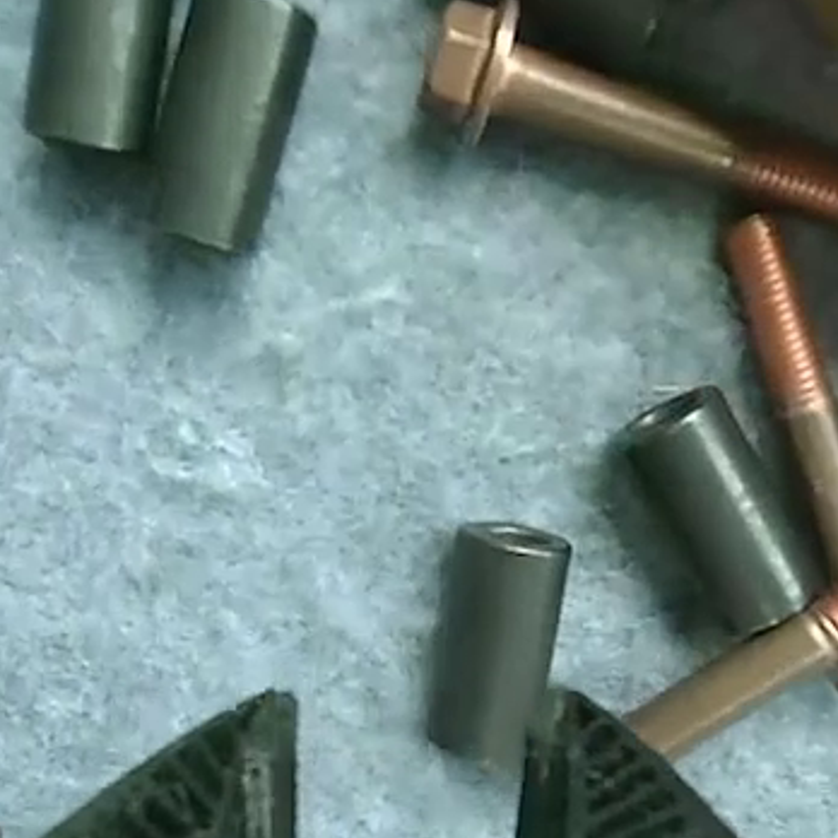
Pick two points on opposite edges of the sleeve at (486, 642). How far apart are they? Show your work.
Actual size: about 1.8 cm
Opposite edges: (435, 633), (553, 654)
Apparent size = sqrt((553 - 435)^2 + (654 - 633)^2) = 120 px
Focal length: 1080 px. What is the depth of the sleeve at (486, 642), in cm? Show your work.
Depth = focal length * actual size / apparent size = 1080 * 1.8 / 120 = 16.2 cm
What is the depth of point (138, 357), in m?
0.17
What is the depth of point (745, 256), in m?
0.16
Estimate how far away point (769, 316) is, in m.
0.16
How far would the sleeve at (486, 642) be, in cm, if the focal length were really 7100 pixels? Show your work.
Depth = focal length * actual size / apparent size = 7100 * 1.8 / 120 = 106.5 cm
